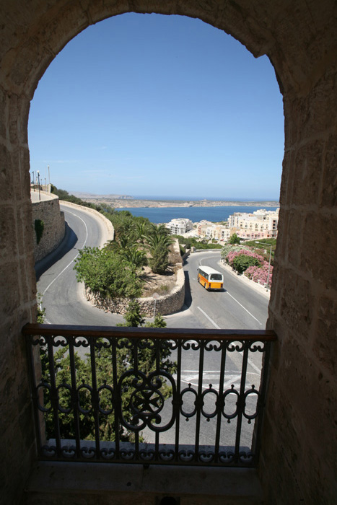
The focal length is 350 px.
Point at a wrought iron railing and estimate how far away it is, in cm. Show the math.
Pixel: (148, 393)
Opposite edges: (33, 389), (265, 397)
Size in the image = sqrt((265 - 33)^2 + (397 - 389)^2) = 232 px
True size ≈ 157.0 cm
Depth = focal length * true size / size in the image = 350 * 157.0 / 232 = 236.9 cm
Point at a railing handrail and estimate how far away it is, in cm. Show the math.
Pixel: (149, 332)
Opposite edges: (24, 330), (275, 336)
Size in the image = sqrt((275 - 24)^2 + (336 - 330)^2) = 251 px
True size ≈ 162.9 cm
Depth = focal length * true size / size in the image = 350 * 162.9 / 251 = 227.2 cm
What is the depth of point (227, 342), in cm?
224.6
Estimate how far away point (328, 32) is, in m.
2.015
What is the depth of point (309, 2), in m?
2.026
